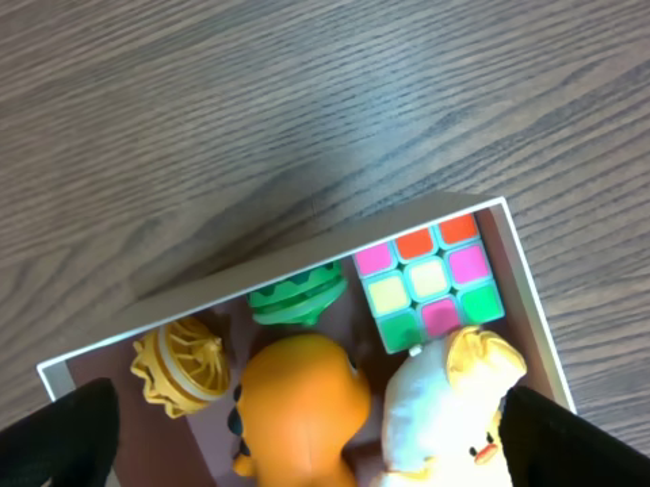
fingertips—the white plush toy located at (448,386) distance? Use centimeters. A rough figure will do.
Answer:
Approx. 11 centimeters.
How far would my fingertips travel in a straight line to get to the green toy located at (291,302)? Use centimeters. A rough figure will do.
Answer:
Approx. 11 centimeters.
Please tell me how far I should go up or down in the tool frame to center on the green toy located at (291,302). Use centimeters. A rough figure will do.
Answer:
4 centimeters down.
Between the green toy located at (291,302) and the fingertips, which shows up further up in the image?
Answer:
The green toy located at (291,302).
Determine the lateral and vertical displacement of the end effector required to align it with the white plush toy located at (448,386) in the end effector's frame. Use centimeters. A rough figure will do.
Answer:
6 centimeters right / 6 centimeters down.
